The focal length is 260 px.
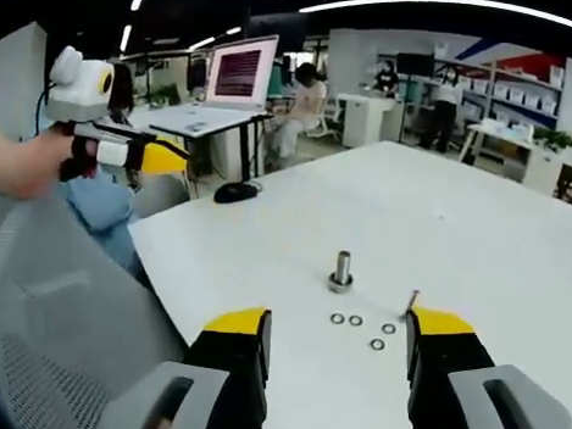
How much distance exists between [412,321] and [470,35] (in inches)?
234.49

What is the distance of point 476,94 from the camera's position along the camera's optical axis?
11.512 feet

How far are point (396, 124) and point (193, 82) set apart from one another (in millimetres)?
4045

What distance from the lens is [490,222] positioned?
1.687 feet

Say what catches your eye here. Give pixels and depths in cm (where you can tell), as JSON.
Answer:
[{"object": "chair", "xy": [37, 308]}, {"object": "table", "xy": [506, 260], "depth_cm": 38.4}, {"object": "stud", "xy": [342, 269], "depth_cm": 35.5}, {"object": "loose washers", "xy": [357, 322], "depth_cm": 31.9}, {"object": "thin bolt", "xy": [412, 300], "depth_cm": 28.7}]

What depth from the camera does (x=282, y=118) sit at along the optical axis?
2.443 m

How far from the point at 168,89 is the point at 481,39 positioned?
558.9 cm

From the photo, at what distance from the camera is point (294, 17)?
63.92 inches

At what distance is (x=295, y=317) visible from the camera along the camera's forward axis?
1.093 ft

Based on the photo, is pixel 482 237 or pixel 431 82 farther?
pixel 431 82

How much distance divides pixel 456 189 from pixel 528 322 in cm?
54.5

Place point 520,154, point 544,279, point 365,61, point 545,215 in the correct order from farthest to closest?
point 365,61, point 520,154, point 545,215, point 544,279

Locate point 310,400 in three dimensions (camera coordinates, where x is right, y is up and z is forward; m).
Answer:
(0.016, -0.203, 0.227)

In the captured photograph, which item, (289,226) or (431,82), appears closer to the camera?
(289,226)

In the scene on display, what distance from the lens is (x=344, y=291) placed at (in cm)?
36.8

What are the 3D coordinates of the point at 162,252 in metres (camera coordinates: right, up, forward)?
(-0.239, -0.075, 0.452)

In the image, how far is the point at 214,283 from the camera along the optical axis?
15.36 inches

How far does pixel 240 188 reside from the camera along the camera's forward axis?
2.136 ft
